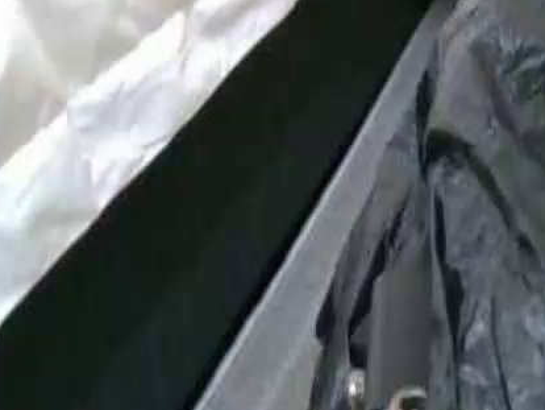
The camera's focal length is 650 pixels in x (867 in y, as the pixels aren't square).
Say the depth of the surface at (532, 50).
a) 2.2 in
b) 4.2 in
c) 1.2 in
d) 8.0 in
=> b
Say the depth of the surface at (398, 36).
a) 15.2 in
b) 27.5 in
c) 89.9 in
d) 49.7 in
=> b
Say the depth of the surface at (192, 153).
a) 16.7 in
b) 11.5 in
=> a
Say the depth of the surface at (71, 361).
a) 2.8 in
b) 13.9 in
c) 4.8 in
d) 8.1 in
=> b
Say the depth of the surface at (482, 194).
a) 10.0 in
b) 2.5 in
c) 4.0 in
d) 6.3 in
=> c
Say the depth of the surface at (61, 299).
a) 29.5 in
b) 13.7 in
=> b
